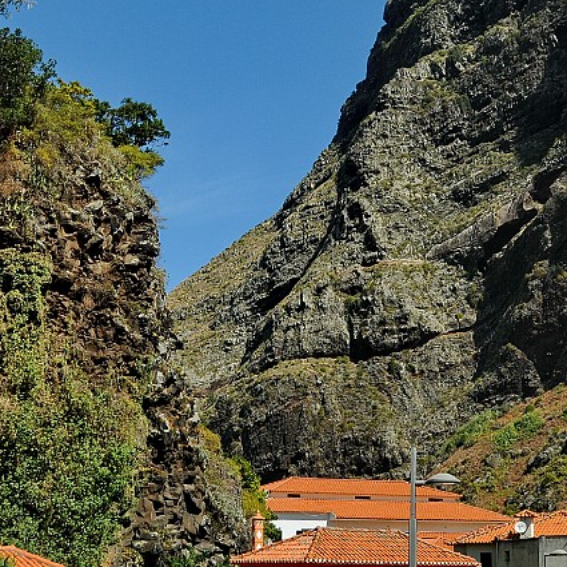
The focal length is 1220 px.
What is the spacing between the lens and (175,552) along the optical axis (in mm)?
46217

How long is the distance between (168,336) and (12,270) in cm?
1099

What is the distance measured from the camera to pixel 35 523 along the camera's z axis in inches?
1545

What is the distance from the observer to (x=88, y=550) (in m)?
40.5

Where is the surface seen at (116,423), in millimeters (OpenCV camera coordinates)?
(-6037, 5066, 44601)

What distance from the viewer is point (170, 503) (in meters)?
47.1

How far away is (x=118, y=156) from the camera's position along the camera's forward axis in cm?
5143

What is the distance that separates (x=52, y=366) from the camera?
142 ft

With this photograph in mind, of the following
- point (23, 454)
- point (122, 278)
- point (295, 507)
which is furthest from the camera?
point (295, 507)

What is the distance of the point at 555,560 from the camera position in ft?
192

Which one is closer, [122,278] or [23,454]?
[23,454]

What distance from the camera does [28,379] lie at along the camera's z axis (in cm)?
4178

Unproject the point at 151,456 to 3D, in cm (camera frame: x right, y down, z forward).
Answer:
(-506, 664, 4723)

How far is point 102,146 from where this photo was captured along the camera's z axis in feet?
164

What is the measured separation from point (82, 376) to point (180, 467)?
6.19 m

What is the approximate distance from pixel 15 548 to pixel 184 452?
1698 cm

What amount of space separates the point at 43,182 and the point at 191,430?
12180mm

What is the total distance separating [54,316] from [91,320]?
2182 mm

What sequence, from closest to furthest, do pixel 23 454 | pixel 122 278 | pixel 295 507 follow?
pixel 23 454, pixel 122 278, pixel 295 507

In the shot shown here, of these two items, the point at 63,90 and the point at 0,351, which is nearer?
the point at 0,351

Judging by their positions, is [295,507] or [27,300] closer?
[27,300]

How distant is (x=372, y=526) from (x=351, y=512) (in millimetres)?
1603

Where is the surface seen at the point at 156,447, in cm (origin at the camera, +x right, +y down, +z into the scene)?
(-492, 637, 4784)
